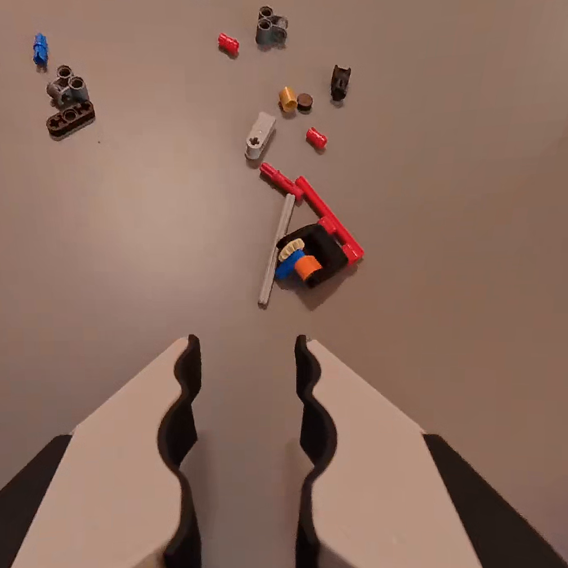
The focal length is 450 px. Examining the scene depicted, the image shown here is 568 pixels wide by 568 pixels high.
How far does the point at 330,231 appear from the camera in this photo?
8.57 inches

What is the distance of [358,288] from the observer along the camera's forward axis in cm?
21.6

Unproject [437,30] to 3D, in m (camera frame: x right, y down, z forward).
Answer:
(0.081, -0.129, 0.292)

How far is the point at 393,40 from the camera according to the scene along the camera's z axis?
0.929 feet

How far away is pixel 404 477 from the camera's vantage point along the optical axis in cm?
7.9

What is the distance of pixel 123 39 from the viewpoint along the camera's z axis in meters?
0.251

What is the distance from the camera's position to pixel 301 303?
207 mm

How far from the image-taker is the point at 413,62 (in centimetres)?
27.9

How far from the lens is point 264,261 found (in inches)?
8.40

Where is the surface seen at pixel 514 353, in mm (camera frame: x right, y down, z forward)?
(105, 35, 215)

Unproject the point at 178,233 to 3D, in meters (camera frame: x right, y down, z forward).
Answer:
(-0.048, -0.020, 0.212)

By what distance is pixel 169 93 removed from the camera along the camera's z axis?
24.3 cm
